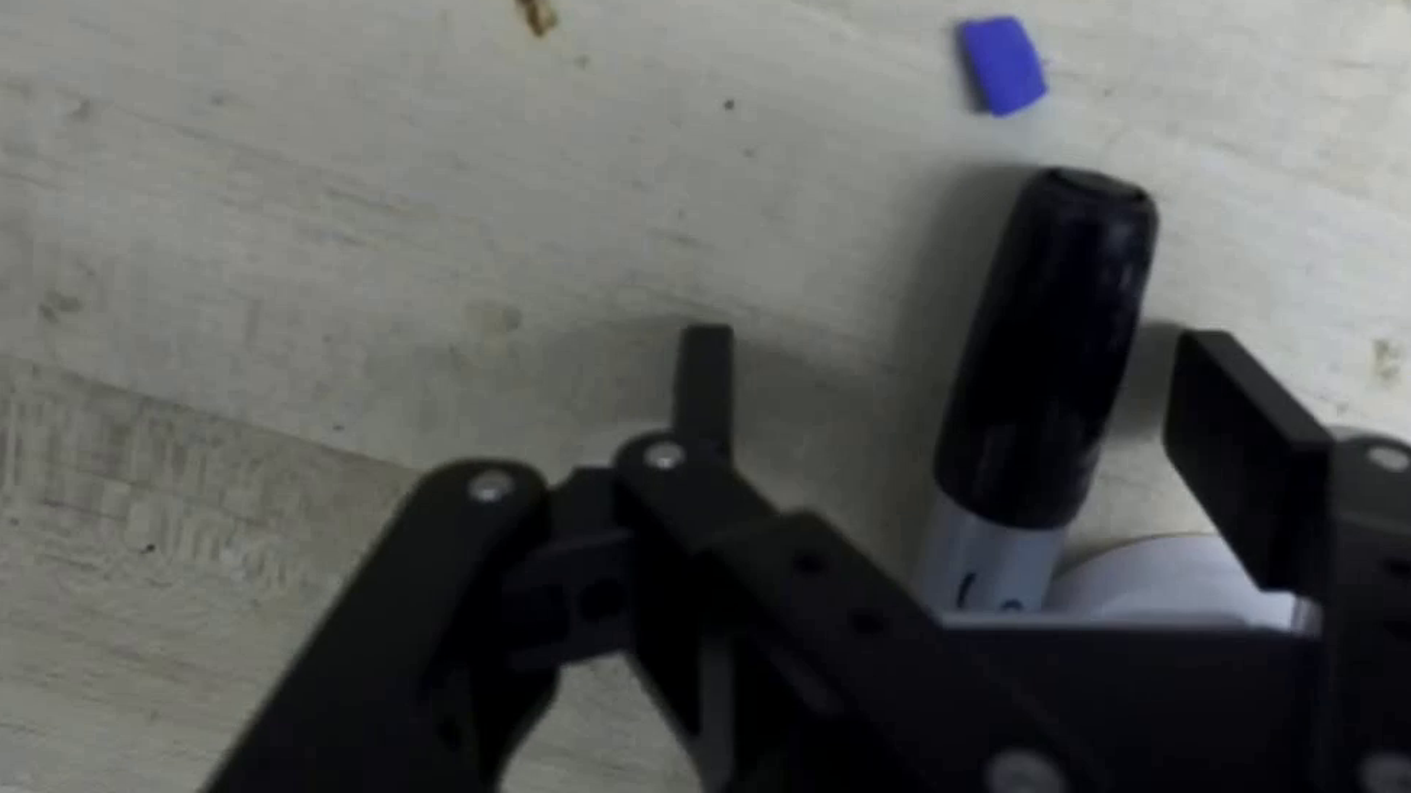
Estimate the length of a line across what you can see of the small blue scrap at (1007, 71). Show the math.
Physical size ≈ 1.3 cm
Edges: (985, 19), (1023, 108)
Size in the image = sqrt((1023 - 985)^2 + (108 - 19)^2) = 97 px
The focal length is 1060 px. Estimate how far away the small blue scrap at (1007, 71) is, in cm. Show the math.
Distance from the camera = focal length * physical size / size in the image = 1060 * 1.3 / 97 = 14.2 cm
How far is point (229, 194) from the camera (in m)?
0.157
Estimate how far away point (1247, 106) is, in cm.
15.3
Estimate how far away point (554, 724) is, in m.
0.195
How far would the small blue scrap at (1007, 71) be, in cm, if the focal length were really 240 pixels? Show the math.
Distance from the camera = focal length * physical size / size in the image = 240 * 1.3 / 97 = 3.2 cm
